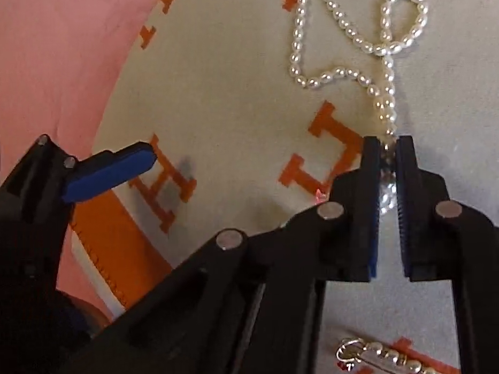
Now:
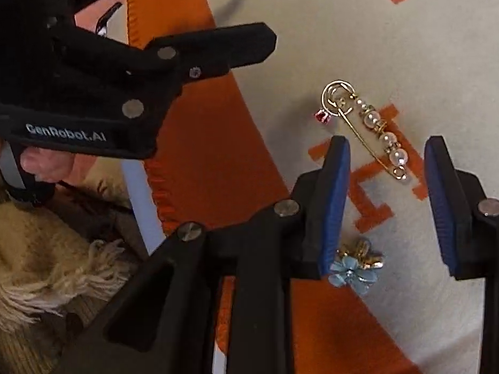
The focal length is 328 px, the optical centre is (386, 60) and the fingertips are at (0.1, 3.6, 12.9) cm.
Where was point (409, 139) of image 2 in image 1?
[431, 357]
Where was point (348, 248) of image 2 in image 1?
out of view
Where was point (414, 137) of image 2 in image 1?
[436, 355]
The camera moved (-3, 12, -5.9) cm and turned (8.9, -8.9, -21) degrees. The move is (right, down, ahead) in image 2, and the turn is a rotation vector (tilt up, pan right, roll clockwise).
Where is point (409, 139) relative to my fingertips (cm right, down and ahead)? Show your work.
In image 1: (431, 357)
Lens distortion: too large to triangulate
Depth by eye: about 14.1 cm
Right of the camera = (x - centre x) * depth / focal length = (409 - 386) * 14.1 / 328 = 1.0 cm
Down from the camera = (y - centre y) * depth / focal length = (139 - 60) * 14.1 / 328 = 3.4 cm
Offset = (right, down, depth) - fingertips = (1.0, 3.4, 14.1) - (0.1, 3.6, 12.9) = (0.9, -0.2, 1.2) cm
Between the fingers? maybe
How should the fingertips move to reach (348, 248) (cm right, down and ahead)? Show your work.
In image 1: out of view, so can't triangulate
Depth by eye: about 12.0 cm
Right of the camera: about -1.6 cm
Down from the camera: about 7.8 cm
Offset = (right, down, depth) - fingertips = (-1.6, 7.8, 12.0) - (0.1, 3.6, 12.9) = (-1.7, 4.2, -0.9) cm
Between the fingers? no
